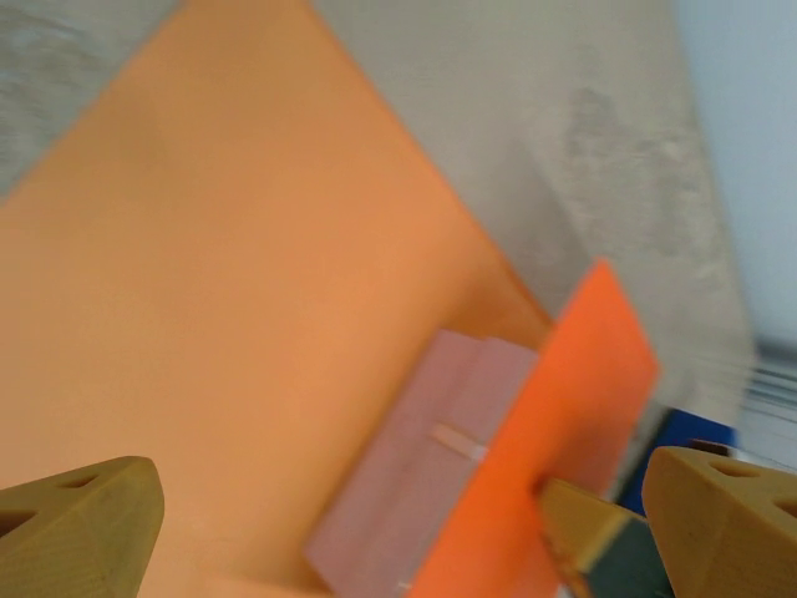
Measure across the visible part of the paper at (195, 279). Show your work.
Real size ≈ 19.7 cm
Edges: (48, 155), (374, 430)
Apparent size = √((374 - 48)² + (430 - 155)²) = 426 px
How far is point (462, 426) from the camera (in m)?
0.240
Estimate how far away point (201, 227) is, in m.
0.196
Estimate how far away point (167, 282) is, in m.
0.192
